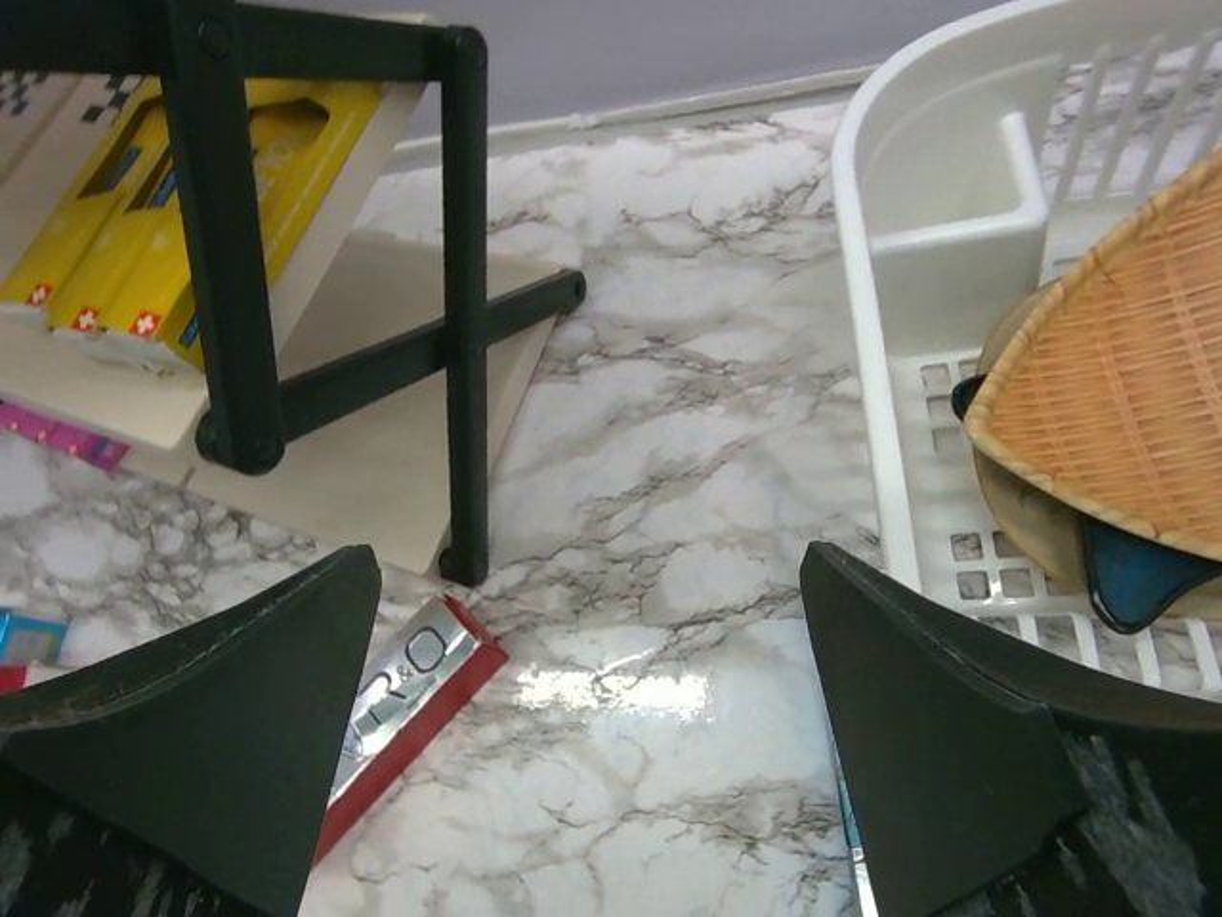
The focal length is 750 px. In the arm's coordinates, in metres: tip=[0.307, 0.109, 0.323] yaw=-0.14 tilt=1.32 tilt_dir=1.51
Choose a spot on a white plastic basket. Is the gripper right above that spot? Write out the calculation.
White plastic basket: at (1003, 142)
Spot straight below the gripper: (757, 723)
Gap right in the image ≈ 0.168 m
Gap up in the image ≈ 0.278 m
Image right, in the arm's axes = (cos(yaw), sin(yaw)) = (cos(-0.14), sin(-0.14)) = (0.990, -0.140)
Image up, in the arm's axes = (-sin(yaw), cos(yaw)) = (0.140, 0.990)
Move = gap right × image right + gap up × image up = 0.168 × (0.990, -0.140) + 0.278 × (0.140, 0.990) = (0.205, 0.252) m
New position = tip + move = (0.307, 0.109) + (0.205, 0.252) = (0.512, 0.361) m
Distance to move = √(0.205² + 0.252²) = 0.325 m
Lined up (within 0.02 m)? 0.325 ≥ 0.02, so no
